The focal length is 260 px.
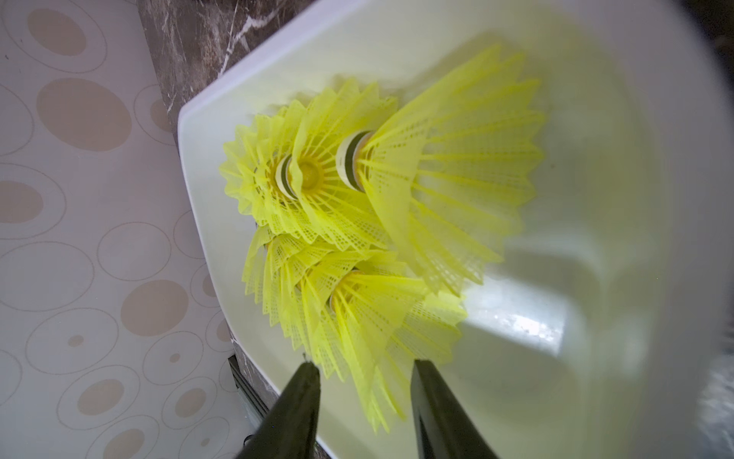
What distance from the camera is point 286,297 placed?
142 millimetres

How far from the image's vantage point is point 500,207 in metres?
0.101

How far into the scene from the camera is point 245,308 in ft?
0.706

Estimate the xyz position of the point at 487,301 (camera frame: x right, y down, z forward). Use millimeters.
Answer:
(56, 31, 117)

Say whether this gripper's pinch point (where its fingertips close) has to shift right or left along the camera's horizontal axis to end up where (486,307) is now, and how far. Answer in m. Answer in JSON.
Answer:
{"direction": "right", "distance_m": 0.055}

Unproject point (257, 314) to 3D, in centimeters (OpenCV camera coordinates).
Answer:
(-9.0, 6.7, 21.4)

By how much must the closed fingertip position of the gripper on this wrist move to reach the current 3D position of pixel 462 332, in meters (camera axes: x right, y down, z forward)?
(0.049, -0.001, 0.036)

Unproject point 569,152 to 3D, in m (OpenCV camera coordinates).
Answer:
(0.066, -0.023, 0.083)

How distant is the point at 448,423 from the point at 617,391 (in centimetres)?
7.5

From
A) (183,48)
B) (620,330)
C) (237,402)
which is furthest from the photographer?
(237,402)

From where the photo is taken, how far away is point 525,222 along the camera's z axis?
98mm

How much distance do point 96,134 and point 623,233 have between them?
2.166 ft

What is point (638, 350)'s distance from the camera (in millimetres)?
86

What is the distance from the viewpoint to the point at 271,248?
0.150 meters

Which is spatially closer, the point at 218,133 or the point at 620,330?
the point at 620,330

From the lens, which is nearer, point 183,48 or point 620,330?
point 620,330

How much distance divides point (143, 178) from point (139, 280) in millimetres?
182

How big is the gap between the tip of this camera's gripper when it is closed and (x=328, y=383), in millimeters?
71

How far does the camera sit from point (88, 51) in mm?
419

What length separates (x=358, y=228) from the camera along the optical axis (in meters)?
0.112

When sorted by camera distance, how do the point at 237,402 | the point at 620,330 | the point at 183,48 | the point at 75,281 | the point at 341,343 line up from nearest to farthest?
the point at 620,330 < the point at 341,343 < the point at 183,48 < the point at 75,281 < the point at 237,402

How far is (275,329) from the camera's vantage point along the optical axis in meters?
0.204

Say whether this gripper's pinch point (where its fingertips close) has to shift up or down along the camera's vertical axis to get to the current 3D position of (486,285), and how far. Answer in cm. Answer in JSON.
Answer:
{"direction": "up", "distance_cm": 2.7}

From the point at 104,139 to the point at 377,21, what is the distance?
0.599m

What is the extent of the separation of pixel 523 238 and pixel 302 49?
0.097 metres

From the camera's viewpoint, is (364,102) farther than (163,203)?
No

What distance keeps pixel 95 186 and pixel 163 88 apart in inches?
7.82
